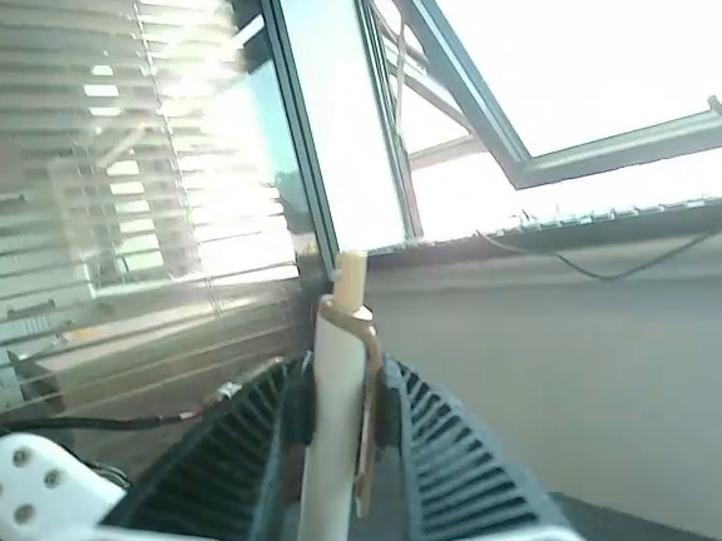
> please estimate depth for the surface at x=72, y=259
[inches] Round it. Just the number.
27
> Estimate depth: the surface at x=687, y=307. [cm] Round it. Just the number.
47
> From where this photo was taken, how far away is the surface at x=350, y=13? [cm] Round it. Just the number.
91
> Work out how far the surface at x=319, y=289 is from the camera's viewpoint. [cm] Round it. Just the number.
87
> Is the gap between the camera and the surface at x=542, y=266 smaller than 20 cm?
No.
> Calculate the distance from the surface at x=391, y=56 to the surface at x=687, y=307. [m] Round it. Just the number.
0.65
